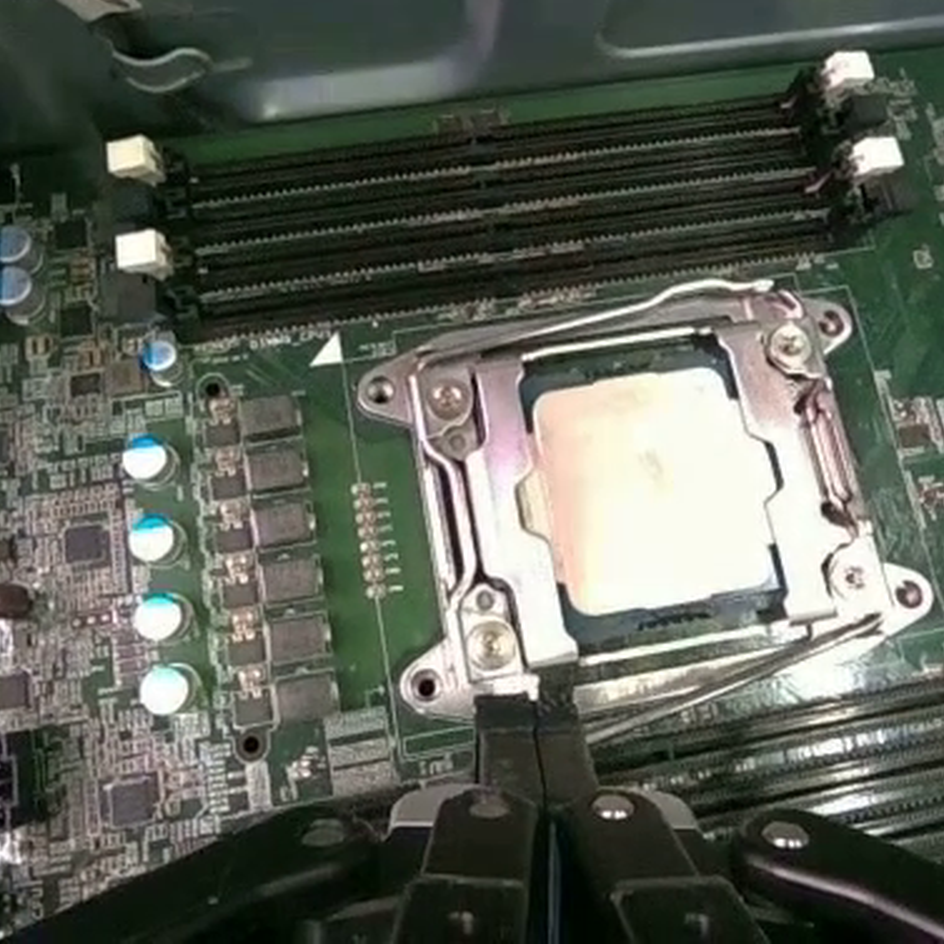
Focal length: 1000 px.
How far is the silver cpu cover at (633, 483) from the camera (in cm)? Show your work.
True size ≈ 7.3 cm
Edge pixels: (598, 312), (674, 682)
Apparent size = √((674 - 598)² + (682 - 312)²) = 378 px
Depth = focal length · true size / apparent size = 1000 · 7.3 / 378 = 19.3 cm
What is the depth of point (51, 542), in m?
0.183
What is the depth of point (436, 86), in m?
0.215
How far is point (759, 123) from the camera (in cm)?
21.7
